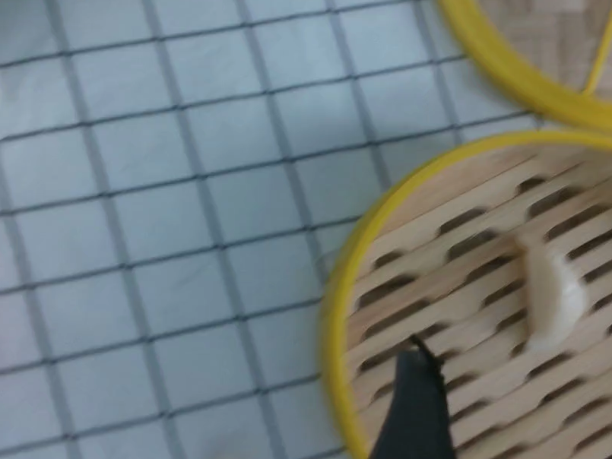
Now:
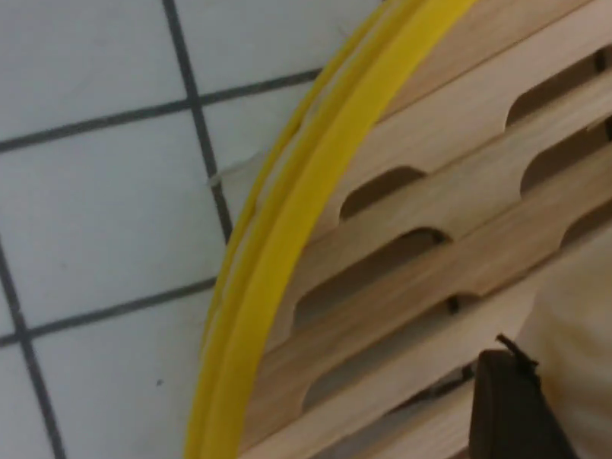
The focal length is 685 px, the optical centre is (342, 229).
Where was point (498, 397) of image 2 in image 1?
on the gripper
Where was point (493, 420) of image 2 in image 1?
on the gripper
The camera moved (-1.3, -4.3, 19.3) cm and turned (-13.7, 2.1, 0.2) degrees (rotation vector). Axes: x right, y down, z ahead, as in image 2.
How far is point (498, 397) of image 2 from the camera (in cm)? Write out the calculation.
Same point in image 1: it moves with the camera, so can't triangulate
Depth by eye ≈ 9.8 cm
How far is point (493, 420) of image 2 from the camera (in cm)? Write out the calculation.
Same point in image 1: it moves with the camera, so can't triangulate
Depth by eye ≈ 9.3 cm
